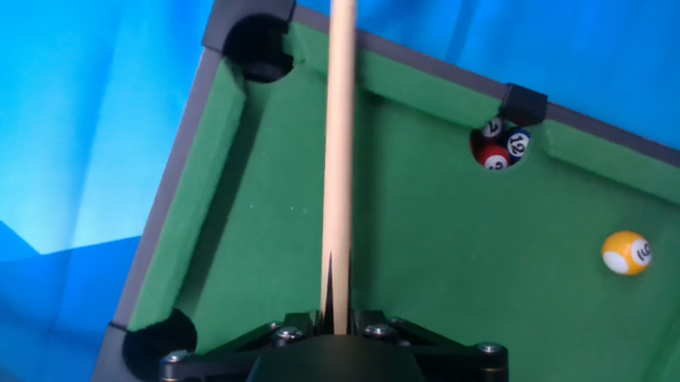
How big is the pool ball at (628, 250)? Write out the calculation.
Real size: about 2.5 cm
Opposite edges: (610, 269), (642, 238)
Size in pixels = sqrt((642 - 610)^2 + (269 - 238)^2) = 45 px
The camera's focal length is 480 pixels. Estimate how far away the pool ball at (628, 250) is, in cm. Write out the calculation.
Distance from the camera = focal length * real size / size in pixels = 480 * 2.5 / 45 = 26.7 cm
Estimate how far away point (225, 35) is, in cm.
24.6
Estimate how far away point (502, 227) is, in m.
0.29
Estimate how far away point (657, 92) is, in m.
0.34
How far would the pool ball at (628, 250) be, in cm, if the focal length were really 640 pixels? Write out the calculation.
Distance from the camera = focal length * real size / size in pixels = 640 * 2.5 / 45 = 35.6 cm
